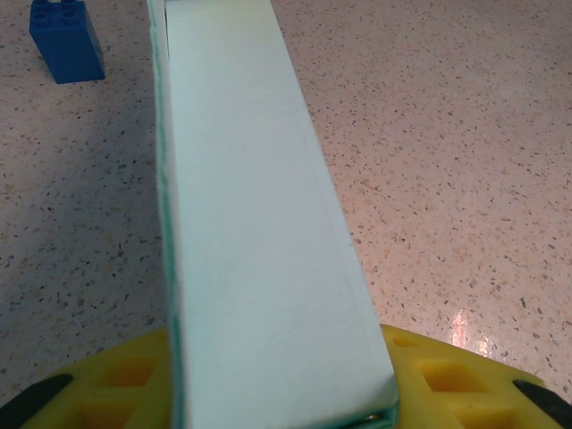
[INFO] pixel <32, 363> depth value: 0.151 metres.
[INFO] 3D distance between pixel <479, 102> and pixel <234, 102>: 0.257 metres.
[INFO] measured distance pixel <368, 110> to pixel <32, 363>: 0.250 metres.
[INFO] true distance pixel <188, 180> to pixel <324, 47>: 0.260 metres.
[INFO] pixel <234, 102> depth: 0.098 metres.
